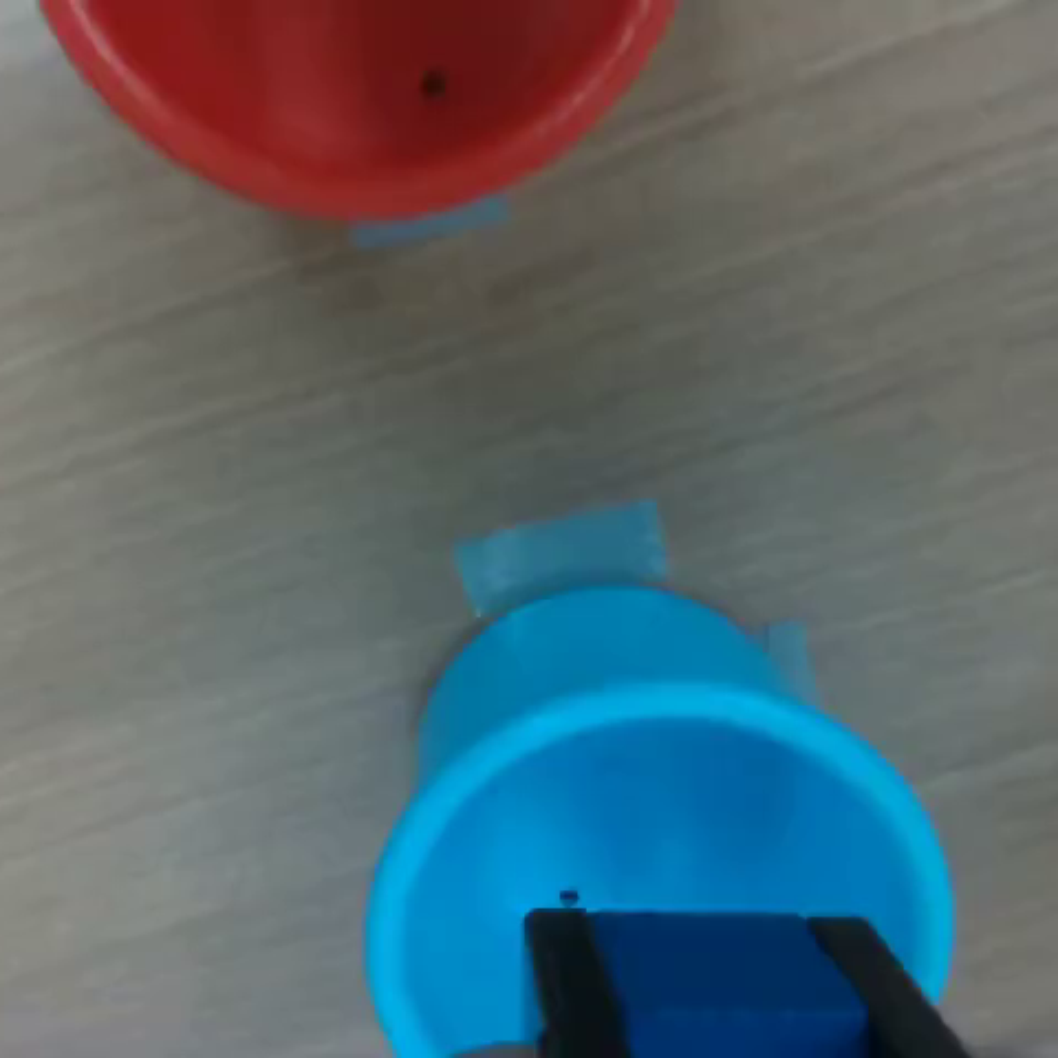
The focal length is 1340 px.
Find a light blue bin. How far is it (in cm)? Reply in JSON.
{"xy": [620, 754], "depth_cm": 29.6}
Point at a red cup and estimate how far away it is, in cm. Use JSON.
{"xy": [327, 109], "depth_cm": 25.6}
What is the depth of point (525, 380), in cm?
27.8
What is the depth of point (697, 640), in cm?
25.7
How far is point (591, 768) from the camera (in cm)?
29.7
